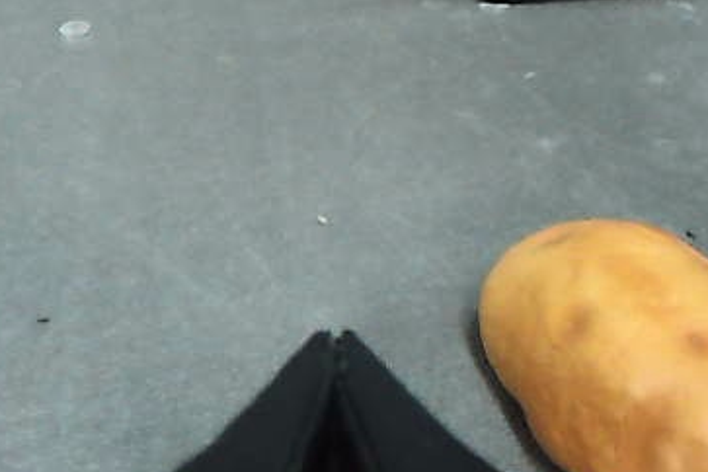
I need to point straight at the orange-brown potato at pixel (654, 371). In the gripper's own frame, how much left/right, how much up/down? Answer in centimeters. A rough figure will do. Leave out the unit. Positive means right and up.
(7, -4)
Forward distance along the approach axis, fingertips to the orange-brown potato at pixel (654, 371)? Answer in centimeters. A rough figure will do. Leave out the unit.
6
